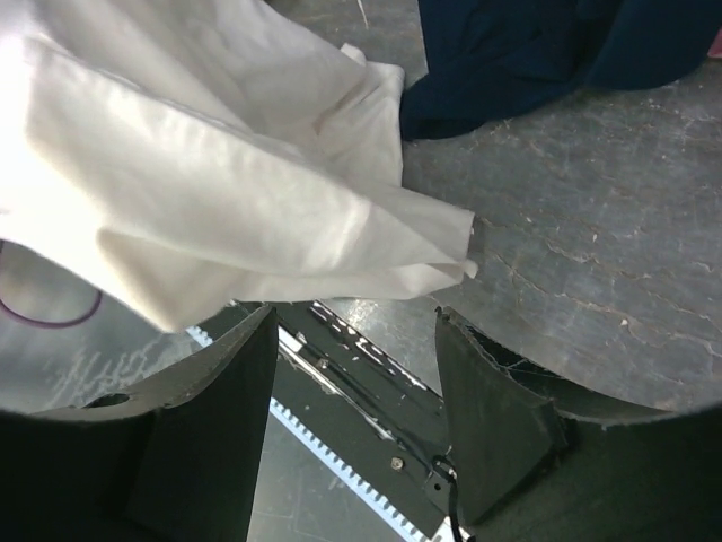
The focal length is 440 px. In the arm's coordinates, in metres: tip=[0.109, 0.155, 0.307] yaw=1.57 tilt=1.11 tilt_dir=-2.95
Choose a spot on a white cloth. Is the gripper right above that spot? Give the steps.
White cloth: at (201, 158)
Going straight down, the gripper lands at: (464, 343)
Offset right in the picture ≈ -0.069 m
Offset up in the picture ≈ 0.070 m
Picture right, in the arm's axes = (cos(yaw), sin(yaw)) = (cos(1.57), sin(1.57)) = (0.001, 1.000)
Picture up, in the arm's axes = (-sin(yaw), cos(yaw)) = (-1.000, 0.001)
Move = offset right × picture right + offset up × picture up = -0.069 × (0.001, 1.000) + 0.070 × (-1.000, 0.001) = (-0.070, -0.069) m
New position = tip + move = (0.109, 0.155) + (-0.070, -0.069) = (0.039, 0.086) m
Length of the move = √((-0.070)² + (-0.069)²) = 0.098 m
Lined up (within 0.02 m)? 0.098 ≥ 0.02, so no
